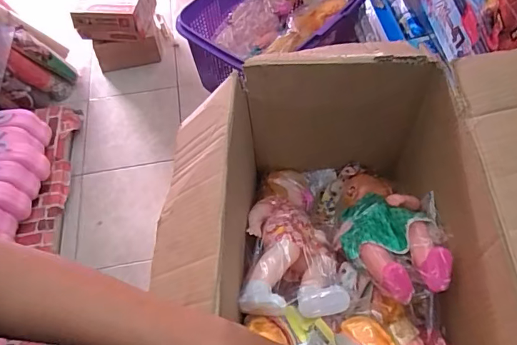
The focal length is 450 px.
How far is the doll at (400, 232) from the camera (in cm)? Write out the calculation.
Edge pixels: (341, 186), (447, 289)
Actual size ≈ 23.0 cm
Apparent size = sqrt((447 - 341)^2 + (289 - 186)^2) = 148 px
Distance from the camera = focal length * actual size / apparent size = 450 * 23.0 / 148 = 69.9 cm
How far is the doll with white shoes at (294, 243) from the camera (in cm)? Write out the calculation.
Edge pixels: (283, 169), (283, 314)
Actual size ≈ 22.2 cm
Apparent size = 314 - 169 = 145 px
Distance from the camera = focal length * actual size / apparent size = 450 * 22.2 / 145 = 68.9 cm
